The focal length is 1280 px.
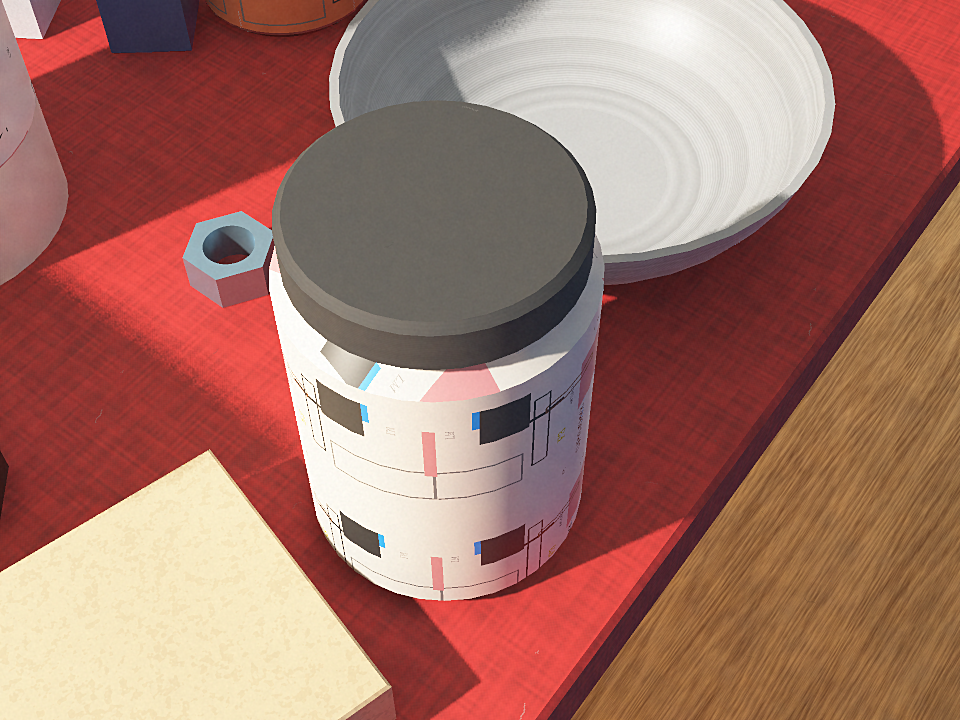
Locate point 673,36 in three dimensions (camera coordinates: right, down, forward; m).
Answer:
(0.068, -0.114, 0.451)

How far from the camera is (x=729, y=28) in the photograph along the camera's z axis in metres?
0.439

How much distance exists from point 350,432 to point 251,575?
0.063 meters

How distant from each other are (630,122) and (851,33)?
10.3cm

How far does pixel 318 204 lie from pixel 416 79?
7.17 inches

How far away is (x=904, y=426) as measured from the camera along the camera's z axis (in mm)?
1293

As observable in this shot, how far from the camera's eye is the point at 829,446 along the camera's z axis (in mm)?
1279

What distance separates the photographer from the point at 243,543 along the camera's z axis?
0.327m

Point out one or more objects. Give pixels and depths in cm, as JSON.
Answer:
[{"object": "bowl", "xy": [622, 102], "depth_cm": 45.3}, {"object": "nut", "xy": [224, 244], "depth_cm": 41.1}]

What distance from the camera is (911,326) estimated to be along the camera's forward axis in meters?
1.372

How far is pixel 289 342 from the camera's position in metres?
0.275

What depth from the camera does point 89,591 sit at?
319mm

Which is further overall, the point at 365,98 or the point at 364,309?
the point at 365,98

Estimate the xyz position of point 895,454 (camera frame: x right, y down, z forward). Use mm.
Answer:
(414, 94, 1273)

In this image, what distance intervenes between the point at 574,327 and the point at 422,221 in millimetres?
39

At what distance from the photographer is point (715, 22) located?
442mm

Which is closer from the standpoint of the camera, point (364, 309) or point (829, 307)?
point (364, 309)

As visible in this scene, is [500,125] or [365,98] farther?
[365,98]
